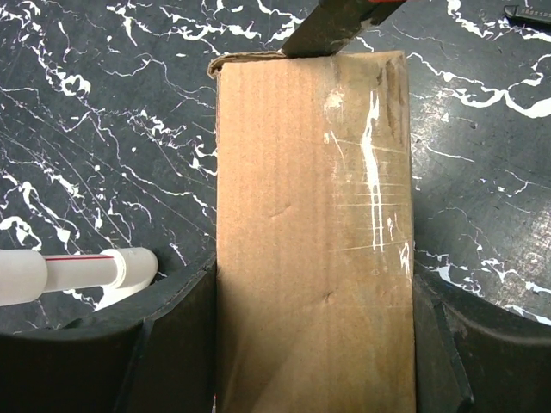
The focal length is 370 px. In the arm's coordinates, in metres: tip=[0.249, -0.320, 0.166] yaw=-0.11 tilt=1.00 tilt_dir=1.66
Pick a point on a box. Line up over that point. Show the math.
Box: at (316, 335)
Spot straight below the gripper: (310, 254)
Offset right in the picture ≈ 0.013 m
Offset up in the picture ≈ -0.023 m
Picture right, in the arm's axes = (cos(yaw), sin(yaw)) = (cos(-0.11), sin(-0.11)) = (0.994, -0.110)
Picture up, in the arm's axes = (-sin(yaw), cos(yaw)) = (0.110, 0.994)
Move = offset right * picture right + offset up * picture up = 0.013 * (0.994, -0.110) + (-0.023) * (0.110, 0.994) = (0.010, -0.024) m
Goal = tip + move = (0.249, -0.320) + (0.010, -0.024) = (0.259, -0.344) m
Distance to move = sqrt(0.010^2 + (-0.024)^2) = 0.026 m
Lined up already (within 0.02 m)? 0.026 >= 0.02, so no
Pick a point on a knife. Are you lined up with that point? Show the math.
Knife: at (342, 17)
Spot straight below the gripper: (310, 254)
Offset right in the picture ≈ 0.025 m
Offset up in the picture ≈ 0.063 m
Picture right, in the arm's axes = (cos(yaw), sin(yaw)) = (cos(-0.11), sin(-0.11)) = (0.994, -0.110)
Picture up, in the arm's axes = (-sin(yaw), cos(yaw)) = (0.110, 0.994)
Move = offset right * picture right + offset up * picture up = 0.025 * (0.994, -0.110) + 0.063 * (0.110, 0.994) = (0.032, 0.060) m
Goal = tip + move = (0.249, -0.320) + (0.032, 0.060) = (0.281, -0.260) m
Distance to move = sqrt(0.032^2 + 0.060^2) = 0.068 m
Lined up (within 0.02 m)? 0.068 >= 0.02, so no
